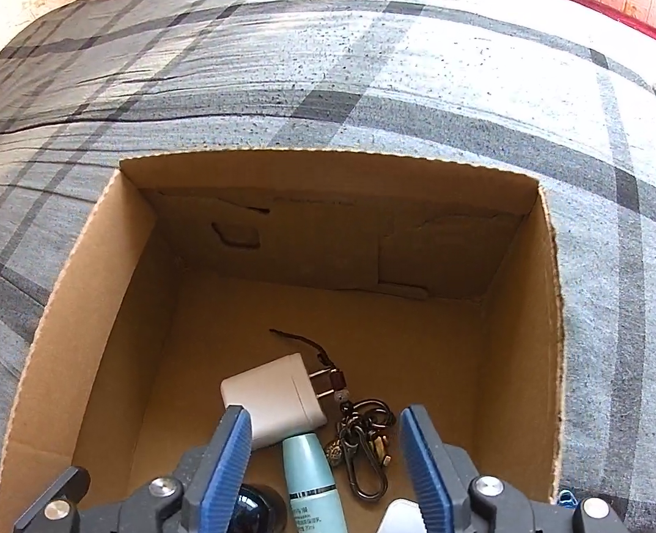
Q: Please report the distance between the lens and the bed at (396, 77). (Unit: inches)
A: Approx. 14.7 inches.
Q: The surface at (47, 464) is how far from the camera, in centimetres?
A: Approx. 12.2 centimetres.
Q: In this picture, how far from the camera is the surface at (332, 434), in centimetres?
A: Approx. 19.6 centimetres.
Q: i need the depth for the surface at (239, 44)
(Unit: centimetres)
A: Approx. 47.3 centimetres.
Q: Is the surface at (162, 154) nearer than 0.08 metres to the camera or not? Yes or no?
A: No.
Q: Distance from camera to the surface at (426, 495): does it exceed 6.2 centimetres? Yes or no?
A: Yes.
